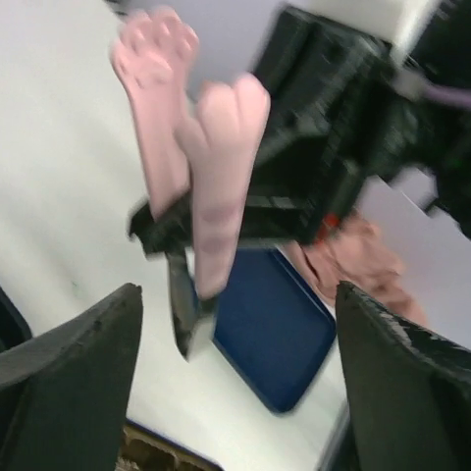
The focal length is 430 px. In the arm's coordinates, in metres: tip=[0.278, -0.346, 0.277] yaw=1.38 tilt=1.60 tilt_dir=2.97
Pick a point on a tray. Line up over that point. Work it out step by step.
Tray: pixel (276, 323)
Spot straight below the gripper: (41, 459)
Gap right in the image ≈ 0.230 m
Gap up in the image ≈ 0.187 m
Image right, in the arm's axes = (cos(yaw), sin(yaw)) = (cos(1.38), sin(1.38)) = (0.190, 0.982)
Image up, in the arm's axes = (-sin(yaw), cos(yaw)) = (-0.982, 0.190)
Move = gap right × image right + gap up × image up = 0.230 × (0.190, 0.982) + 0.187 × (-0.982, 0.190) = (-0.140, 0.261) m
Goal = tip + move = (0.278, -0.346) + (-0.140, 0.261) = (0.138, -0.085) m
Length of the move = √((-0.140)² + 0.261²) = 0.296 m
Lined up before moving (within 0.02 m)? 0.296 ≥ 0.02, so no
